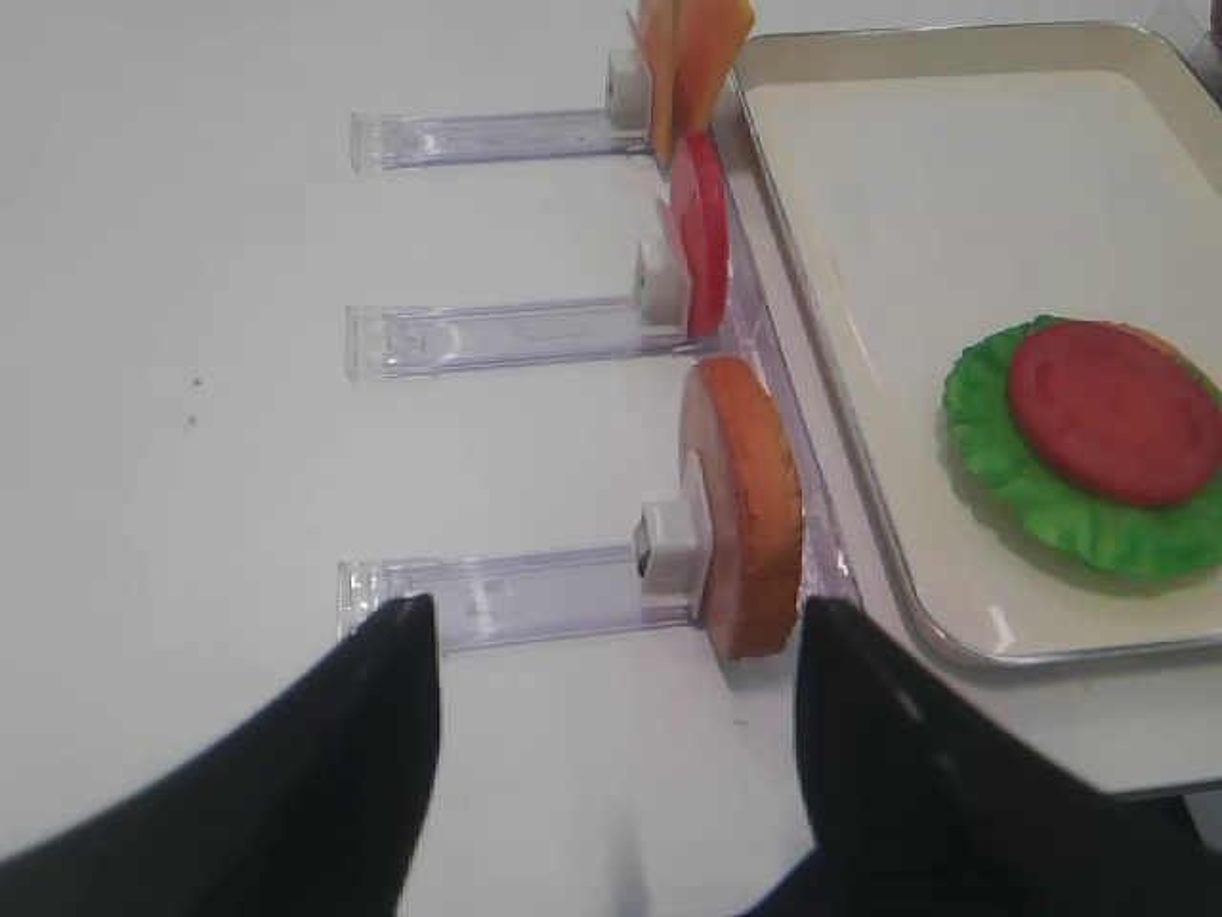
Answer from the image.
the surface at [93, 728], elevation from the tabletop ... 0 centimetres
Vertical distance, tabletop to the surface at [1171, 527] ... 2 centimetres
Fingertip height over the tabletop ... 20 centimetres
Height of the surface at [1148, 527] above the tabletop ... 2 centimetres
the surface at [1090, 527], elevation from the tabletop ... 2 centimetres
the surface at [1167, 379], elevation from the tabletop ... 3 centimetres
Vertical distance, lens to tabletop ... 32 centimetres
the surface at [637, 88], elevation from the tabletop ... 3 centimetres
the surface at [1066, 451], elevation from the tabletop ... 3 centimetres
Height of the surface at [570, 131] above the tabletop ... 0 centimetres
